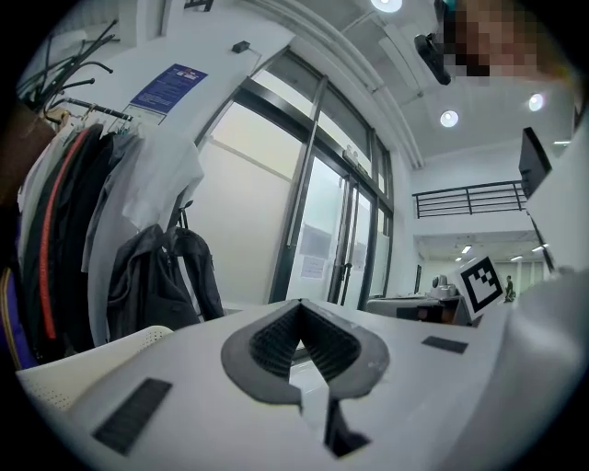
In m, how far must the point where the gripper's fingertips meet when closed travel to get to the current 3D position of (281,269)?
1.096

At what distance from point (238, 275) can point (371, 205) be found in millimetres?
2342

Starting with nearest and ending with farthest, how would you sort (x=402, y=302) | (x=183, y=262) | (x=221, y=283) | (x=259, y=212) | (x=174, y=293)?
1. (x=402, y=302)
2. (x=174, y=293)
3. (x=183, y=262)
4. (x=221, y=283)
5. (x=259, y=212)

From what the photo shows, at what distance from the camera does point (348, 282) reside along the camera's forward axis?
1.664 m

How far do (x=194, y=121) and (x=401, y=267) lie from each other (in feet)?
12.153

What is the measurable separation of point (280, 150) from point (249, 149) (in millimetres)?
325

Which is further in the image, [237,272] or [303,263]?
[303,263]

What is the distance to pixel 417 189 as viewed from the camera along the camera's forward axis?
3368mm

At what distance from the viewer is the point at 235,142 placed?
1.007 meters

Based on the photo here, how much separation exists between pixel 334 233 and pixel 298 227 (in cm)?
55.9

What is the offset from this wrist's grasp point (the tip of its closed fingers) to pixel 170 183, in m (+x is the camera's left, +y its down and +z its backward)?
(0.483, -0.238, -0.289)

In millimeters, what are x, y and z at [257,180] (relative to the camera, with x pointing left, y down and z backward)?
(341, -442, -1120)

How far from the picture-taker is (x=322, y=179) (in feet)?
5.126

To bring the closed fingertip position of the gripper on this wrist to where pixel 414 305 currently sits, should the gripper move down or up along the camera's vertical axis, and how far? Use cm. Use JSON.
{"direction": "down", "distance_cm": 3.6}

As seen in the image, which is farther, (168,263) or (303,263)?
(303,263)

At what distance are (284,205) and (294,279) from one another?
0.704m

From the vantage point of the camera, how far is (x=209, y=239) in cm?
88.9

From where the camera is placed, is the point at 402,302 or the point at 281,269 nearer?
the point at 402,302

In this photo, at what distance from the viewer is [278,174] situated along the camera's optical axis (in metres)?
1.249

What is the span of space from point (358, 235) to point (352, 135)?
1817 mm

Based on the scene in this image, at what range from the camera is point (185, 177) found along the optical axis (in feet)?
1.425

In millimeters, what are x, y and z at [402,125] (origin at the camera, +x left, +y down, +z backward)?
(-2646, -2692, -2455)

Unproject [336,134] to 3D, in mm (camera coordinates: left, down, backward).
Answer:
(-592, -1482, -1808)

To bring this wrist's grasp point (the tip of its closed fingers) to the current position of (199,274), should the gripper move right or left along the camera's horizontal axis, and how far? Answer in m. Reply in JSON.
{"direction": "left", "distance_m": 0.374}

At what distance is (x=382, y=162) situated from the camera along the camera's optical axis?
10.183 feet

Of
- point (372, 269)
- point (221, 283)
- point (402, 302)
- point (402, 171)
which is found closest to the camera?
point (402, 302)

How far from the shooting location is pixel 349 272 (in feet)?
5.467
